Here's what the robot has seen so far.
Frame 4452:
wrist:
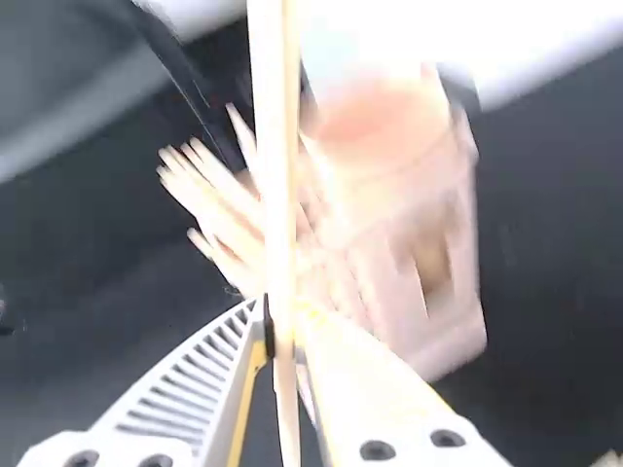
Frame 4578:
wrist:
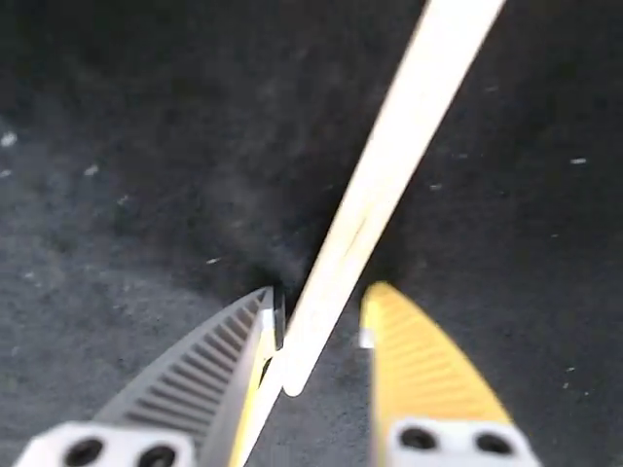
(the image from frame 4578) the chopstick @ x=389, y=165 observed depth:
10.5 cm
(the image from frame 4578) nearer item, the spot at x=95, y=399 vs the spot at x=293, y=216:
the spot at x=293, y=216
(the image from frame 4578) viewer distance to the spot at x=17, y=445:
15.3 cm
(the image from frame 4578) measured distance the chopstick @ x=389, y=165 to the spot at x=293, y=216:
2.8 cm
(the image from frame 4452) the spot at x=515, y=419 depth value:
24.7 cm
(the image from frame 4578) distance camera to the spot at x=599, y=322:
13.9 cm
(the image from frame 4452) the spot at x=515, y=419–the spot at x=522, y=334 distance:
5.2 cm
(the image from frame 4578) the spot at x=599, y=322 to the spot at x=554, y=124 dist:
7.4 cm
